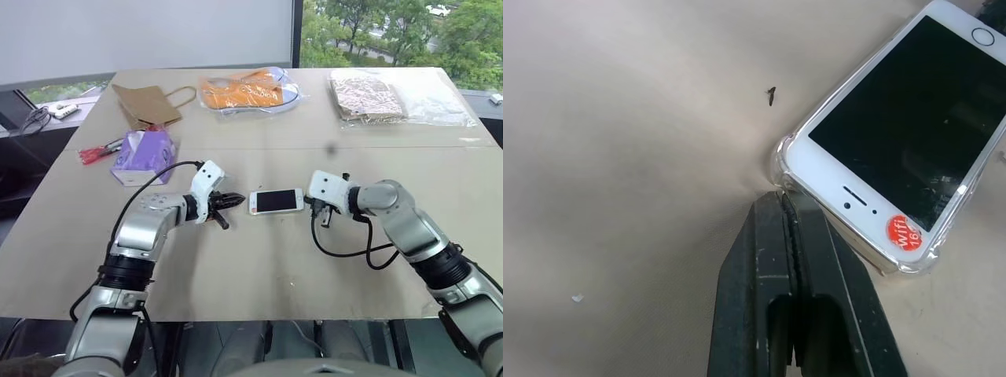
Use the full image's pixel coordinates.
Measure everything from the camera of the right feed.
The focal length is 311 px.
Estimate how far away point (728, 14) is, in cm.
12.9
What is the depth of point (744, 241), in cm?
7.0
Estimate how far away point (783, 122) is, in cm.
11.6
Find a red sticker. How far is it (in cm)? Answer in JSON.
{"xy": [906, 231], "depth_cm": 9.9}
